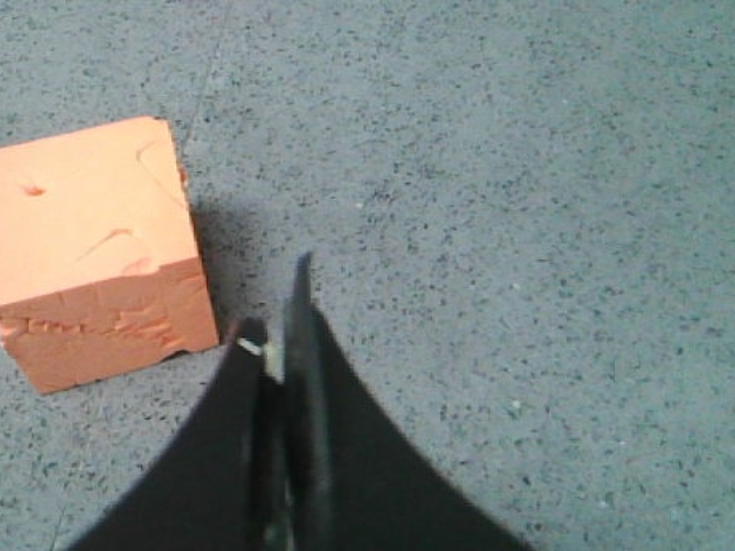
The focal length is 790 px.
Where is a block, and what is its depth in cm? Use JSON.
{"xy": [92, 292], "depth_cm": 22.8}
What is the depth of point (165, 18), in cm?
38.4
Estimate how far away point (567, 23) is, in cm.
36.6
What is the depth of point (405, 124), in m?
0.333
